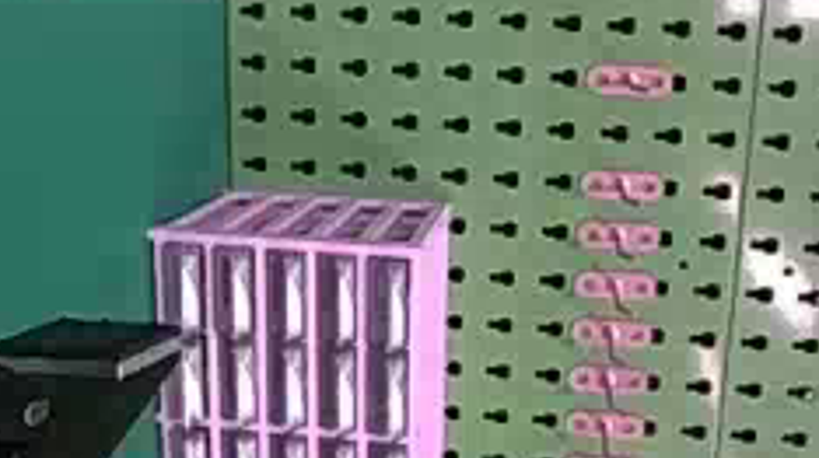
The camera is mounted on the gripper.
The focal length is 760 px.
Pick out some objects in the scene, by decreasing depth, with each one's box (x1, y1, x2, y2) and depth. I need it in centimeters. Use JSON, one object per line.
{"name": "pink pegboard hook", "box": [567, 409, 651, 441], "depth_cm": 75.9}
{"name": "pink pegboard hook", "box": [570, 364, 654, 395], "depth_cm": 75.2}
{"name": "pink pegboard hook", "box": [574, 318, 654, 350], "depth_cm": 74.0}
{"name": "pink pegboard hook", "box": [574, 269, 658, 304], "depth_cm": 73.2}
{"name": "pink pegboard hook", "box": [578, 220, 662, 259], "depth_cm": 72.8}
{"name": "pink pegboard hook", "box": [581, 171, 665, 206], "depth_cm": 71.8}
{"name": "pink pegboard hook", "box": [588, 63, 676, 101], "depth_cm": 69.7}

